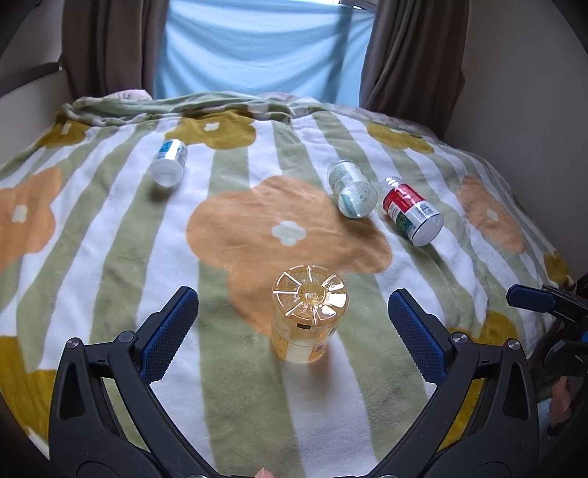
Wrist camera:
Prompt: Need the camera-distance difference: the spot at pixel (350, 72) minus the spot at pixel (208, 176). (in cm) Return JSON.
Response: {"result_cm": 62.0}

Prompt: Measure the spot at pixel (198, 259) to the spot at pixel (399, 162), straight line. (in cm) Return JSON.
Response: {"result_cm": 49.2}

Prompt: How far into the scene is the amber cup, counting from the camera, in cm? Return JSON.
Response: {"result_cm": 14.6}

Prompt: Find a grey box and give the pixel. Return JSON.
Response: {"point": null}

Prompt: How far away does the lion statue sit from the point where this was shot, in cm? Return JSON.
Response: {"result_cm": null}

